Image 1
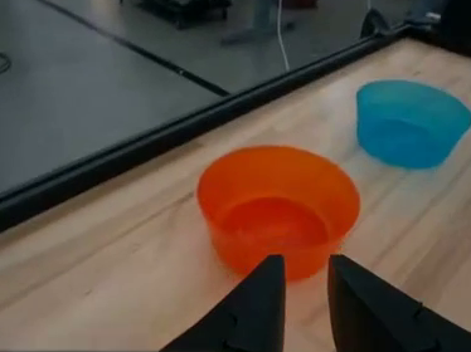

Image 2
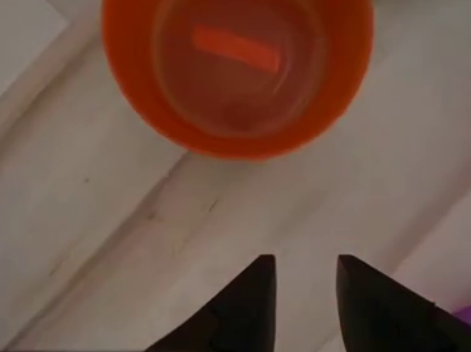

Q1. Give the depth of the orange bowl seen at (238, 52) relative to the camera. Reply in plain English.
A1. Along the camera's viewing axis, the orange bowl seen at (238, 52) is 223 millimeters out.

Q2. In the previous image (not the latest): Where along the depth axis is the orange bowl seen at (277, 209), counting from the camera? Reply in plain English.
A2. The z-distance from the camera to the orange bowl seen at (277, 209) is 348 millimeters.

